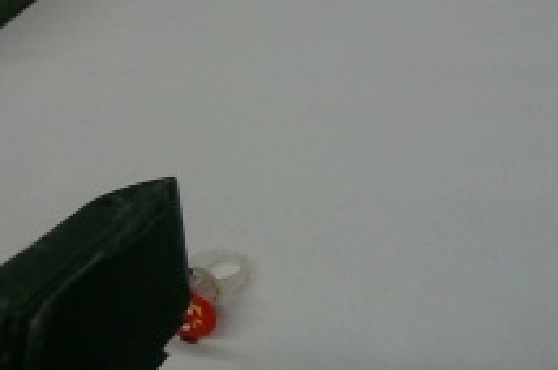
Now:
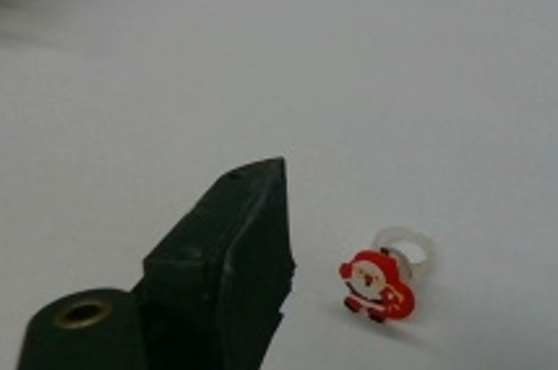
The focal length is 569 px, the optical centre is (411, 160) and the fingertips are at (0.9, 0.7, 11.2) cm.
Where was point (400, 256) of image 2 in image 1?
[204, 274]
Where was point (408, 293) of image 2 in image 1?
[206, 305]
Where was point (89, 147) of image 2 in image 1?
out of view
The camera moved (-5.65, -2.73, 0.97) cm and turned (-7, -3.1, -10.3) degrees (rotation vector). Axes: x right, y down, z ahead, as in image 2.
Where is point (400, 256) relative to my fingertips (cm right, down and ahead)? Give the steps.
In image 1: (204, 274)
Lens distortion: small
Corrected for the turn = (204, 274) rotated by (7, 3.1, 10.3) degrees = (230, 167)
Parallax in x = 230 - 400 = -170 px
Pixels from centre = 230 - 411 = -181 px
Depth = (focal length · move right - pixels from centre · move ahead) / parallax = (569 · (-5.65) - (-181) · 0.97) / (-170) = (-3214.85 - (-175.57)) / (-170) = -3039.28 / (-170) = 17.9 cm
Right of the camera = (x - centre x) · depth / focal length = (400 - 411) · 17.9 / 569 = -0.3 cm
Down from the camera = (y - centre y) · depth / focal length = (256 - 160) · 17.9 / 569 = 3.0 cm
Offset = (right, down, depth) - fingertips = (-0.3, 3.0, 17.9) - (0.9, 0.7, 11.2) = (-1.2, 2.3, 6.7) cm
Between the fingers? no
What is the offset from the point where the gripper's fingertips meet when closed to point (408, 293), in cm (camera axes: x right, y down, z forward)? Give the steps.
In image 1: (206, 305)
Lens distortion: small
Corrected for the turn = (206, 305) rotated by (7, 3.1, 10.3) degrees = (228, 197)
Parallax in x = 228 - 408 = -180 px
Pixels from centre = 228 - 411 = -183 px
Depth = (focal length · move right - pixels from centre · move ahead) / parallax = (569 · (-5.65) - (-183) · 0.97) / (-180) = (-3214.85 - (-177.51)) / (-180) = -3037.34 / (-180) = 16.9 cm
Right of the camera = (x - centre x) · depth / focal length = (408 - 411) · 16.9 / 569 = -0.1 cm
Down from the camera = (y - centre y) · depth / focal length = (293 - 160) · 16.9 / 569 = 4.0 cm
Offset = (right, down, depth) - fingertips = (-0.1, 4.0, 16.9) - (0.9, 0.7, 11.2) = (-1.0, 3.3, 5.7) cm
Between the fingers? no
